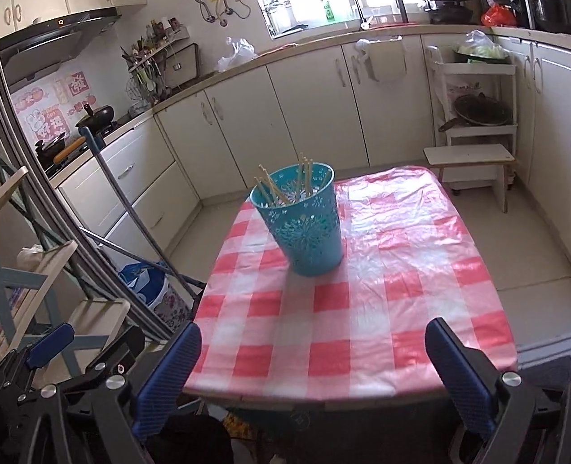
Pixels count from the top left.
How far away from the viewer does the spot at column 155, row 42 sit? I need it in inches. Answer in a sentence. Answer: By my estimate, the spot at column 155, row 42 is 59 in from the camera.
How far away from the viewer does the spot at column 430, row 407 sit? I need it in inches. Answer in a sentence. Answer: By my estimate, the spot at column 430, row 407 is 21 in from the camera.
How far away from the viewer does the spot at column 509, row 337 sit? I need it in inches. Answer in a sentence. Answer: By my estimate, the spot at column 509, row 337 is 10 in from the camera.
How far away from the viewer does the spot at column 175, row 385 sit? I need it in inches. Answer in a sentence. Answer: By my estimate, the spot at column 175, row 385 is 3 in from the camera.
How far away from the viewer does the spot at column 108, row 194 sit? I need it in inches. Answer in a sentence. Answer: By my estimate, the spot at column 108, row 194 is 45 in from the camera.
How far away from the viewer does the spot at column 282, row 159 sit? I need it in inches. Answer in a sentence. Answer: By my estimate, the spot at column 282, row 159 is 60 in from the camera.
